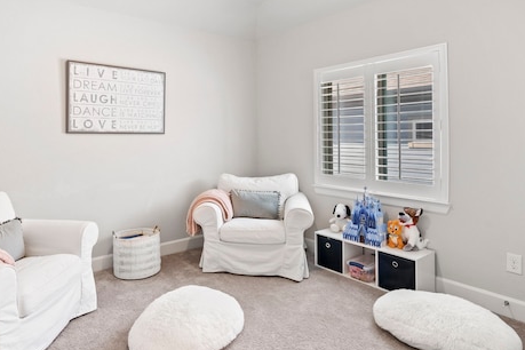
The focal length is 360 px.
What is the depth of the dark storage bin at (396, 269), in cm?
267.4
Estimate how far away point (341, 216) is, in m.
3.246
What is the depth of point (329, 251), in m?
3.154
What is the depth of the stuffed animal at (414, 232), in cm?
274.6
